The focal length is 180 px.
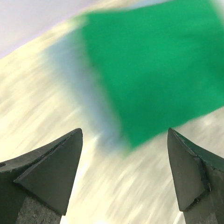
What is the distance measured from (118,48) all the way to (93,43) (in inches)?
1.61

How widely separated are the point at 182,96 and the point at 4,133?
0.288m

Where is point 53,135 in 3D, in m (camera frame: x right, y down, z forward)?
(-0.091, 0.038, 0.299)

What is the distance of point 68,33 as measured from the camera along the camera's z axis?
32.2 cm

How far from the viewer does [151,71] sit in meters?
0.298

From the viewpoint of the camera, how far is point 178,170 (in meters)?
0.112

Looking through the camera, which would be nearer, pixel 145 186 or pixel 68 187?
pixel 68 187

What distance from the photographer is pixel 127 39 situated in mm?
302

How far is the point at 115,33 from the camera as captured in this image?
30.1cm

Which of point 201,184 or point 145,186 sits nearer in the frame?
point 201,184

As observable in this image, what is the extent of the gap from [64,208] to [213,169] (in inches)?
3.61

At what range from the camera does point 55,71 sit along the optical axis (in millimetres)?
312

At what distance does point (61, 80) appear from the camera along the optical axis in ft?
1.017

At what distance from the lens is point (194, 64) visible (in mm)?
303

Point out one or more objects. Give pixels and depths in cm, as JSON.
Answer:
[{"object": "folded green t-shirt", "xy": [164, 65], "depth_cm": 30.0}, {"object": "folded blue-grey t-shirt", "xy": [68, 70], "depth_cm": 31.2}]

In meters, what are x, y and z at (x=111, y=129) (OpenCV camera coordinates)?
(-0.001, 0.029, 0.297)

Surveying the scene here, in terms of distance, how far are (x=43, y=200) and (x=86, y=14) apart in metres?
0.296

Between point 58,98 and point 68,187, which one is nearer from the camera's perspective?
point 68,187
